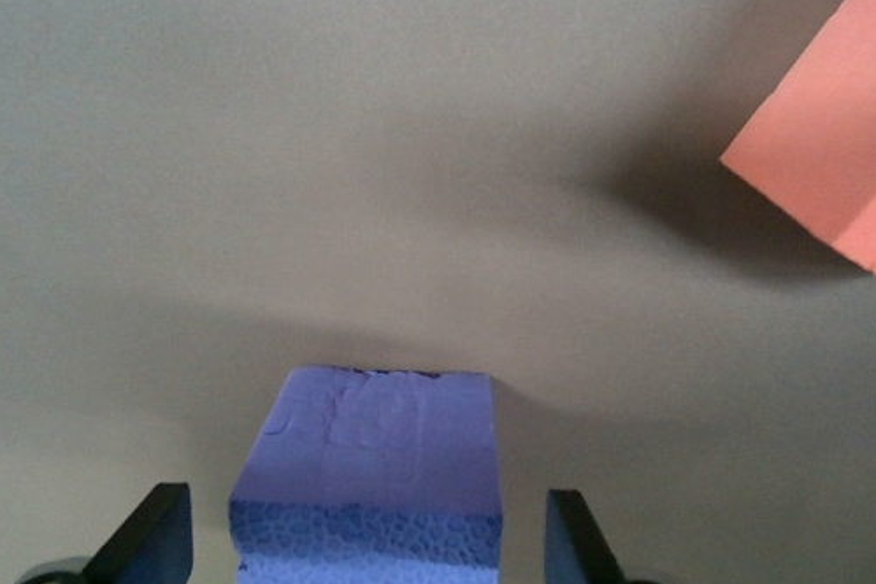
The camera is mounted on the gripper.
Prompt: What translation, sideways and vertical only, points the jaws at the purple block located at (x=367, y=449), in cm? Round it.
Response: I'd say 0 cm to the left and 2 cm up.

